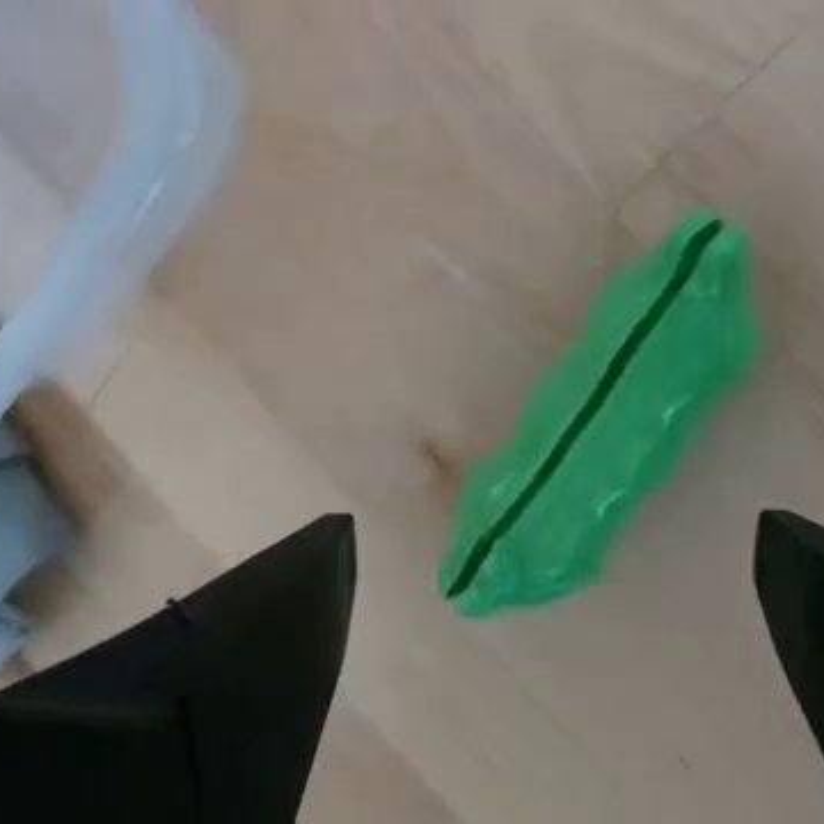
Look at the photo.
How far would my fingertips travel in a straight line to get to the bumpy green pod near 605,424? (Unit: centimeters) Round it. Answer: My estimate: 3 cm.
